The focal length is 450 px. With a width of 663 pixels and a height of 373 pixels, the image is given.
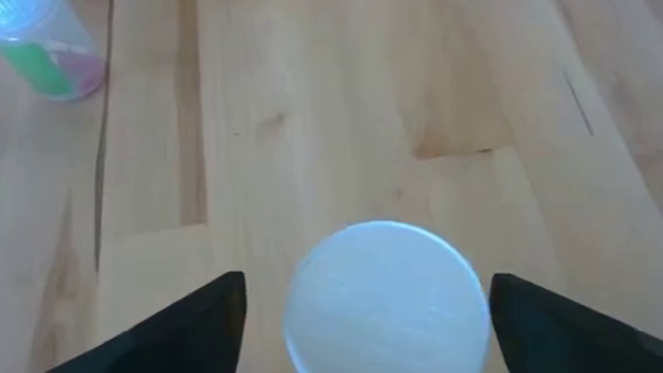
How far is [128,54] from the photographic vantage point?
0.223 m

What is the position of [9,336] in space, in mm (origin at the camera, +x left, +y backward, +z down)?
(120, -162, 55)

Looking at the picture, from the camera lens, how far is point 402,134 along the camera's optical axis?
19.7 centimetres

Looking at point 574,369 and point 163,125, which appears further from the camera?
point 163,125

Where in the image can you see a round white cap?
[388, 322]

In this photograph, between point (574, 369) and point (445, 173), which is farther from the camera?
point (445, 173)

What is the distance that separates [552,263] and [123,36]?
224mm

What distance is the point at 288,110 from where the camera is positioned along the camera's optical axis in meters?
0.205

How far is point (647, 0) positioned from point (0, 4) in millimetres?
289

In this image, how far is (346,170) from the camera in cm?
19.0

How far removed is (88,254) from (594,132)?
21.7 cm

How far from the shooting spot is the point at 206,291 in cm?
9.1

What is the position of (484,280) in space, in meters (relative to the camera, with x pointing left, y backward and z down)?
(-0.057, -0.168, 0.035)

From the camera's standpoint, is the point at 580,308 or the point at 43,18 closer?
the point at 580,308

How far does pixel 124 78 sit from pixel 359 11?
0.119 metres

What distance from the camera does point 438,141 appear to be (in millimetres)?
195

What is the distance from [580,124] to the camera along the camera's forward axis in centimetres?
19.8

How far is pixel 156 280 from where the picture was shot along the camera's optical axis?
0.170 metres
